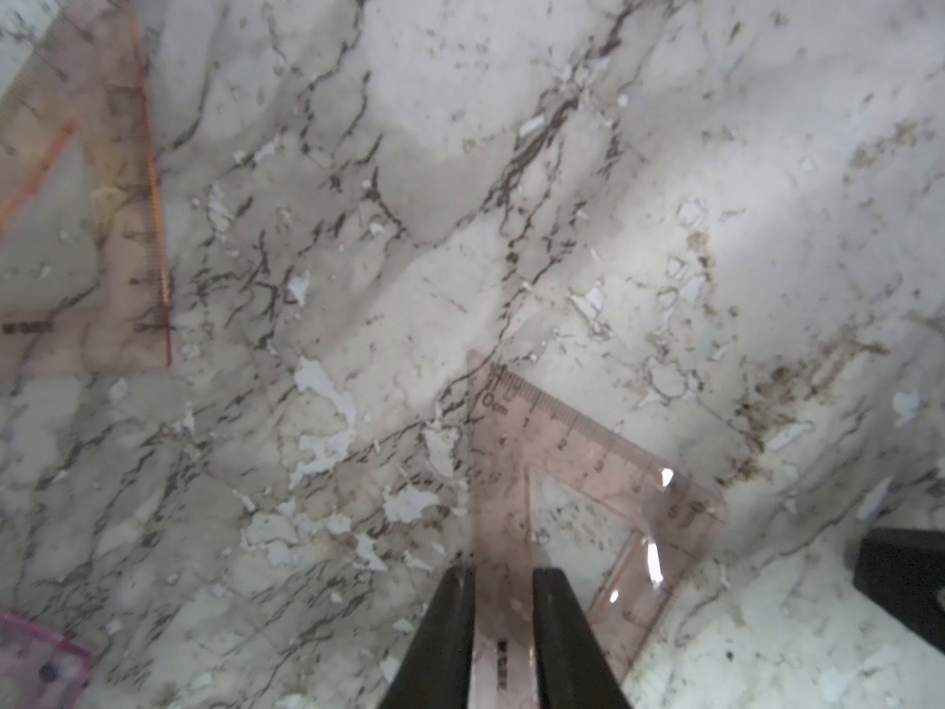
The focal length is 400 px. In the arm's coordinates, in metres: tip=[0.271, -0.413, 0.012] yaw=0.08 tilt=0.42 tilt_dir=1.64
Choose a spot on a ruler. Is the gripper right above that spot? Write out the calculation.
Ruler: pixel (75, 90)
Where the gripper would land: (500, 585)
Gap right in the picture ~ -0.096 m
Gap up in the picture ~ 0.109 m
Picture right, in the arm's axes = (cos(yaw), sin(yaw)) = (cos(0.08), sin(0.08)) = (0.997, 0.080)
Picture up, in the arm's axes = (-sin(yaw), cos(yaw)) = (-0.080, 0.997)
Move = gap right * picture right + gap up * picture up = -0.096 * (0.997, 0.080) + 0.109 * (-0.080, 0.997) = (-0.104, 0.101) m
Target = tip + move = (0.271, -0.413) + (-0.104, 0.101) = (0.167, -0.312) m
Distance to move = sqrt((-0.104)**2 + 0.101**2) = 0.145 m
Lined up (within 0.02 m)? 0.145 >= 0.02, so no
